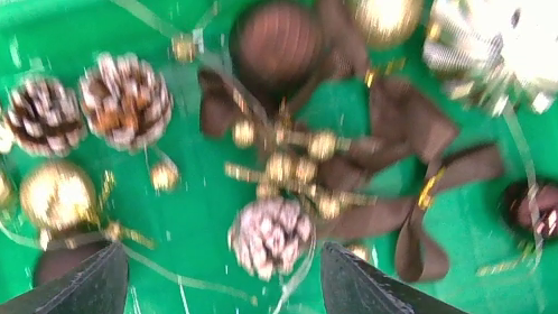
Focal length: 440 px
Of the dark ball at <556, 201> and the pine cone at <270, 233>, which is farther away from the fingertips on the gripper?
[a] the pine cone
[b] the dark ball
b

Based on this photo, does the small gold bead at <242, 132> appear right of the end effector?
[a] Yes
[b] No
a

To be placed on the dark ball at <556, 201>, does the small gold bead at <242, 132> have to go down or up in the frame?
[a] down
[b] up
a

